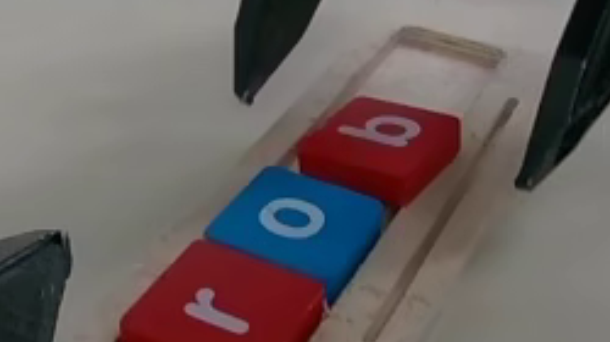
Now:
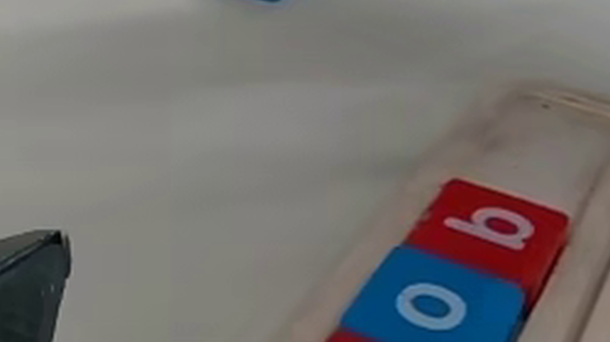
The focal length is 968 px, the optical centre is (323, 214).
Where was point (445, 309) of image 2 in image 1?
[305, 220]
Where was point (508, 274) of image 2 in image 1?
[371, 191]
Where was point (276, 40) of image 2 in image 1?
out of view
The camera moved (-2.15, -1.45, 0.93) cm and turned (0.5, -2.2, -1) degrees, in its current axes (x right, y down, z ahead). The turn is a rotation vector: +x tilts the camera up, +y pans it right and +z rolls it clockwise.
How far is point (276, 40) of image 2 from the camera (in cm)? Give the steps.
In image 1: out of view, so can't triangulate
Estimated depth: about 31.7 cm
